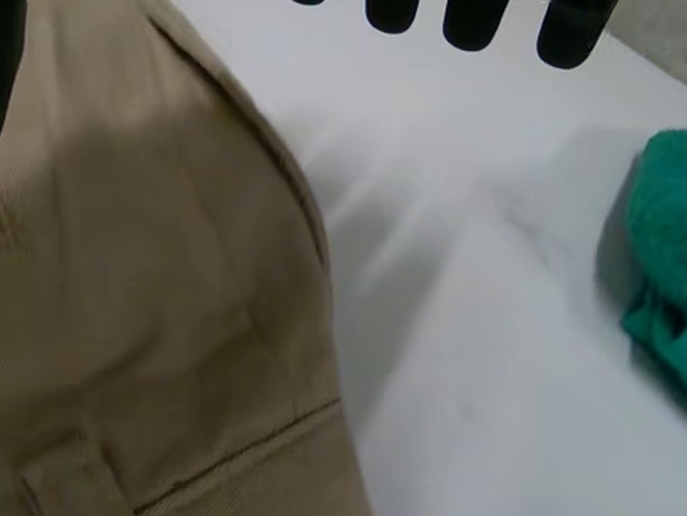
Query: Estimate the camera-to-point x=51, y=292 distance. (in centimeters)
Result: 15.8
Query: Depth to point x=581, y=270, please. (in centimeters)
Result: 29.2
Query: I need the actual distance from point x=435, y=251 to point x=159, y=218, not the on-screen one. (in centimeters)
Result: 11.3
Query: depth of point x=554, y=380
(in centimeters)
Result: 23.6
